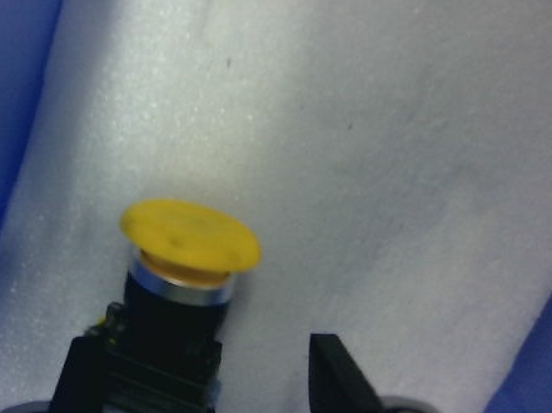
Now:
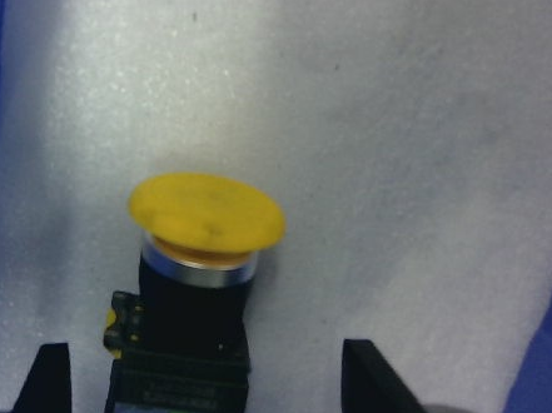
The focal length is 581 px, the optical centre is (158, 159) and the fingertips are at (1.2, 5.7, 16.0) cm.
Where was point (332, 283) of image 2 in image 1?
[318, 322]
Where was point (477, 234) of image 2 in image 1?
[455, 295]
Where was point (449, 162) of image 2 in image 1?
[439, 226]
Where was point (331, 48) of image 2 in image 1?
[347, 108]
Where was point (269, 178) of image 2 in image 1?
[275, 218]
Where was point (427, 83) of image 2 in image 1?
[428, 151]
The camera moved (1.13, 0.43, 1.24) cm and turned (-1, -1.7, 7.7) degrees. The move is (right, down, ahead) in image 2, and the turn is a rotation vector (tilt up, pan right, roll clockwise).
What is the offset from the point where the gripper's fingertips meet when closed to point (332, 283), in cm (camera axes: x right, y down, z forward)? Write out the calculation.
Same point in image 1: (318, 322)
Lens distortion: small
With the camera's turn undone = (318, 322) rotated by (1, 1.7, -7.7) degrees = (356, 288)
Shift in x = 356 - 332 = 24 px
Pixels from centre = 356 - 158 = 198 px
Depth = (focal length * move right - pixels from centre * move ahead) / shift = (581 * 1.13 - 198 * 1.24) / 24 = (656.53 - 245.52) / 24 = 411.01 / 24 = 17.1 cm
Right of the camera = (x - centre x) * depth / focal length = (332 - 158) * 17.1 / 581 = 5.1 cm
Down from the camera = (y - centre y) * depth / focal length = (283 - 159) * 17.1 / 581 = 3.6 cm
From the fingertips = (right, down, depth) - fingertips = (5.1, 3.6, 17.1) - (1.2, 5.7, 16.0) = (3.9, -2.1, 1.1) cm
Would closing now pinch that exact spot? no
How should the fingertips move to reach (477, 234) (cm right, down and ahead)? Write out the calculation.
Same point in image 1: (455, 295)
Lens distortion: small
With the camera's turn undone = (455, 295) rotated by (1, 1.7, -7.7) degrees = (491, 244)
Shift in x = 491 - 477 = 14 px
Pixels from centre = 491 - 158 = 333 px
Depth = (focal length * move right - pixels from centre * move ahead) / shift = (581 * 1.13 - 333 * 1.24) / 14 = (656.53 - 412.92) / 14 = 243.61 / 14 = 17.4 cm
Right of the camera = (x - centre x) * depth / focal length = (477 - 158) * 17.4 / 581 = 9.6 cm
Down from the camera = (y - centre y) * depth / focal length = (234 - 159) * 17.4 / 581 = 2.2 cm
From the fingertips = (right, down, depth) - fingertips = (9.6, 2.2, 17.4) - (1.2, 5.7, 16.0) = (8.4, -3.5, 1.4) cm
Would closing now pinch that exact spot? no
